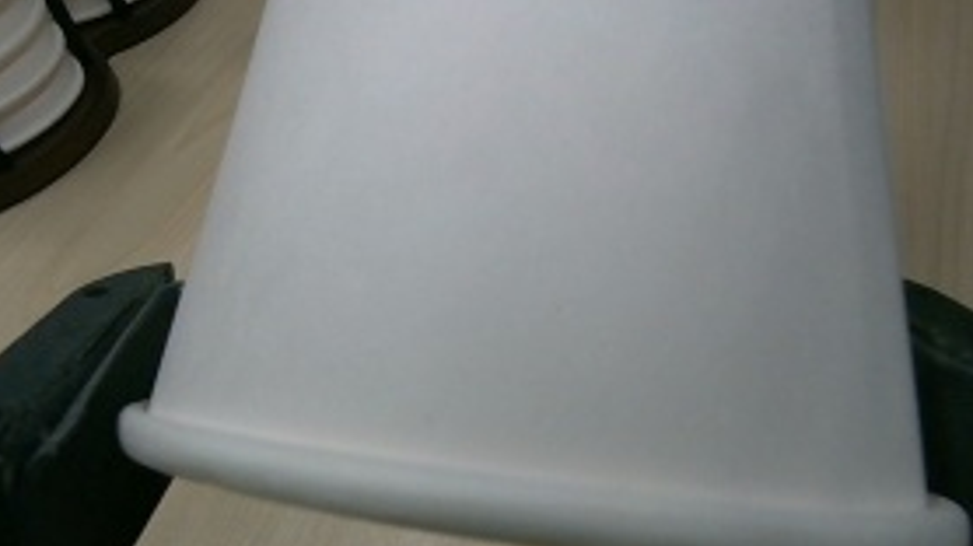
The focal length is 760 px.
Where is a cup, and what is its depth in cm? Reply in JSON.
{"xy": [565, 176], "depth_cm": 6.0}
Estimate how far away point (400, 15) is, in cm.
6.8
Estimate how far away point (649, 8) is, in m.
0.06
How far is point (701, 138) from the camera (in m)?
0.06
